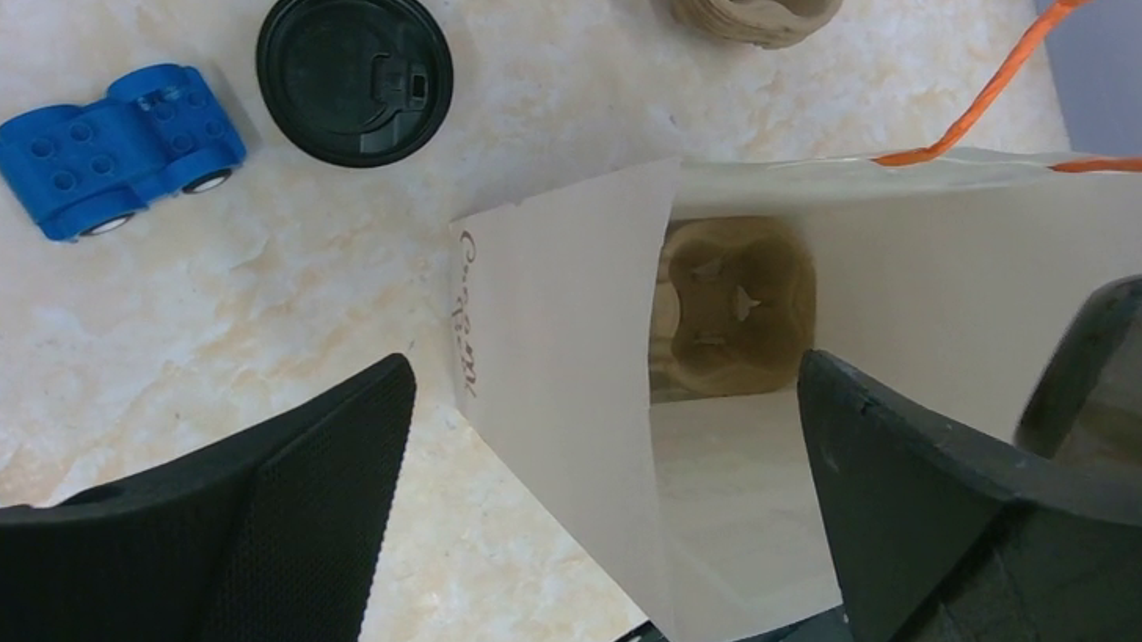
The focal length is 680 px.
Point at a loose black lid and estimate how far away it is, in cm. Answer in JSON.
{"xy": [353, 68], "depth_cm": 34.0}
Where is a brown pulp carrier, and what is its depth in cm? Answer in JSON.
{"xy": [730, 303], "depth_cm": 44.4}
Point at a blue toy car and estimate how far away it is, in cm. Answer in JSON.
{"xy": [115, 170], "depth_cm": 30.6}
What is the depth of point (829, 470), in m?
0.127
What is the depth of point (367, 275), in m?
0.382
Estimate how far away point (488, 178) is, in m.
0.407
